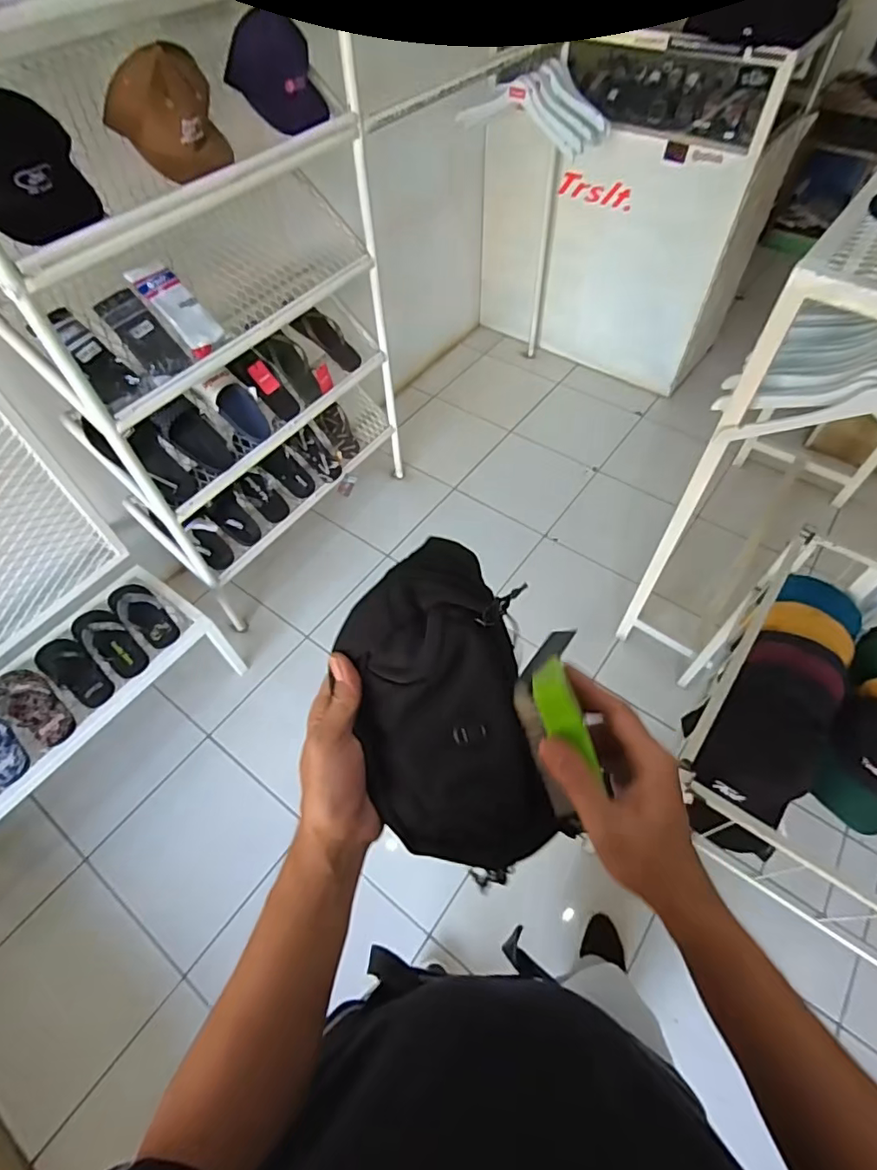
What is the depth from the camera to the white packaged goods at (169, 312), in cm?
117.4
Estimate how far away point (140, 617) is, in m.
1.393
